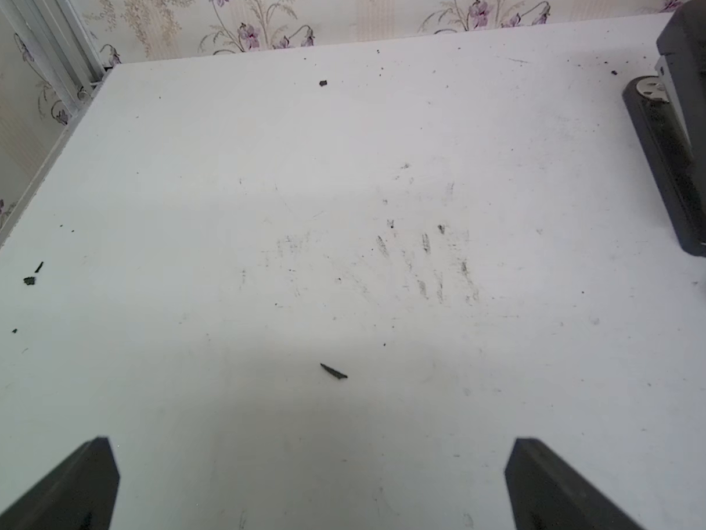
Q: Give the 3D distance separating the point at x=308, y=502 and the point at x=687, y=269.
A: Somewhere around 0.213 m.
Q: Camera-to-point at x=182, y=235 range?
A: That's 0.242 m.
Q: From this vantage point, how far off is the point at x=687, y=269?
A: Somewhere near 0.213 m.
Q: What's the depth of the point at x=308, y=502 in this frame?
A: It's roughly 0.161 m from the lens.
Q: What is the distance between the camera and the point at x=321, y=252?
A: The depth is 0.229 m.
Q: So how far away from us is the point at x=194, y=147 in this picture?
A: Around 0.290 m.
